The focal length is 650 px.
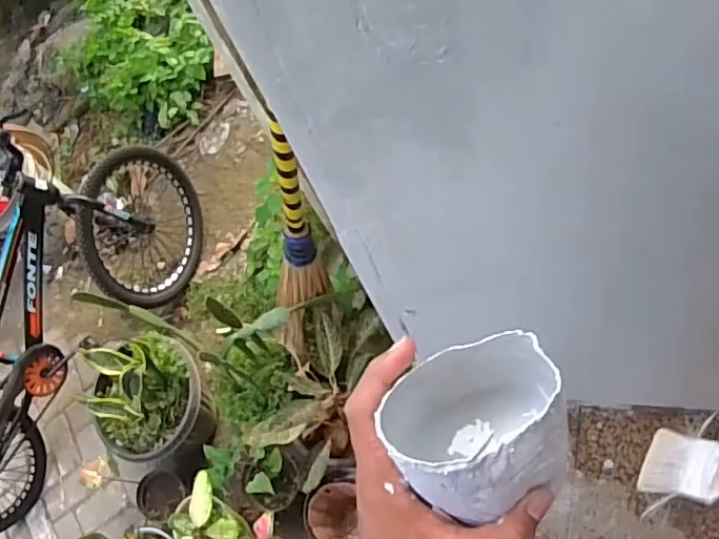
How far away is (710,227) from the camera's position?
0.819 m

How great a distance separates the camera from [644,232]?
0.865 meters

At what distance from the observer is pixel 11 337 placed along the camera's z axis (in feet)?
6.678

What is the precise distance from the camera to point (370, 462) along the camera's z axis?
1.091ft

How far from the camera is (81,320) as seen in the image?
2075mm

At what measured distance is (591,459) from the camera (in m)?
1.417

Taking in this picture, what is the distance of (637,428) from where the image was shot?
1432 mm

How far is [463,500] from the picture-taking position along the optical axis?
302mm

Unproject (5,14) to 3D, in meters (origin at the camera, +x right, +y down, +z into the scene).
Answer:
(-1.878, -1.285, 2.786)

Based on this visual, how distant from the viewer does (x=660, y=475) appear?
58.4 cm
